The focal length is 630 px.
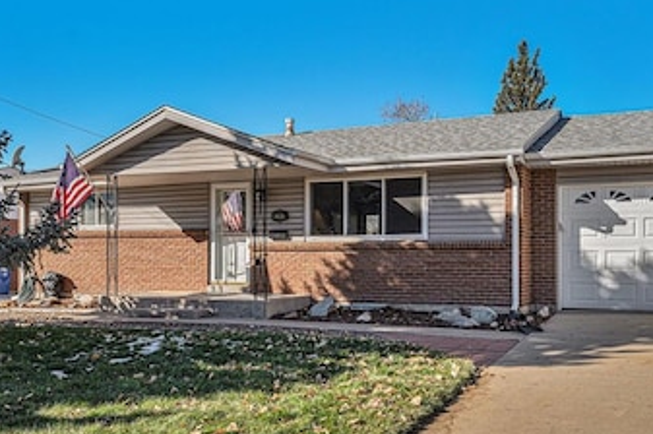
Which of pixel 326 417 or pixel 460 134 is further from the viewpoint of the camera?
pixel 460 134

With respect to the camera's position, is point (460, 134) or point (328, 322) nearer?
point (328, 322)

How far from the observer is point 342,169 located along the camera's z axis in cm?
1202

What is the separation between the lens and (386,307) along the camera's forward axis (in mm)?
11631

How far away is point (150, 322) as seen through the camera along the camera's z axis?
35.5ft

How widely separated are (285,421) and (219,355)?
116 inches

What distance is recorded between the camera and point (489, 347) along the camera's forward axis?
26.5 ft

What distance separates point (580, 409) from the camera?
4.99m

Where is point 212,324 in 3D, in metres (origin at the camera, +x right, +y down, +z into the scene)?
(-1.83, 1.76, 10.39)

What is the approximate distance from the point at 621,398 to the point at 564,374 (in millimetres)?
1008

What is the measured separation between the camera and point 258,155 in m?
11.3

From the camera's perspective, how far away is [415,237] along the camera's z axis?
11.7m

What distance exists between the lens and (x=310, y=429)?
444 centimetres

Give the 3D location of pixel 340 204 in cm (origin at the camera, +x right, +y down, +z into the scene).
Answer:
(29, -24, 1245)

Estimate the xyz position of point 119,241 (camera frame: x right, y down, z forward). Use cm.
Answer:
(-460, 56, 1453)

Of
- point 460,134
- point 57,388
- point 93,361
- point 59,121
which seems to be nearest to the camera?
point 57,388

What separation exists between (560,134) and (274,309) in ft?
21.6

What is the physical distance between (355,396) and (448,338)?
3832 mm

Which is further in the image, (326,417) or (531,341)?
(531,341)

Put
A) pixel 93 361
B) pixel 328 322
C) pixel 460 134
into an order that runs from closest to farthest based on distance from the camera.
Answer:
1. pixel 93 361
2. pixel 328 322
3. pixel 460 134

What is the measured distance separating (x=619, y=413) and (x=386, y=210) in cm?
748

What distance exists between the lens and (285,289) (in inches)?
505

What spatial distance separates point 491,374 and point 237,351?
3.03 m
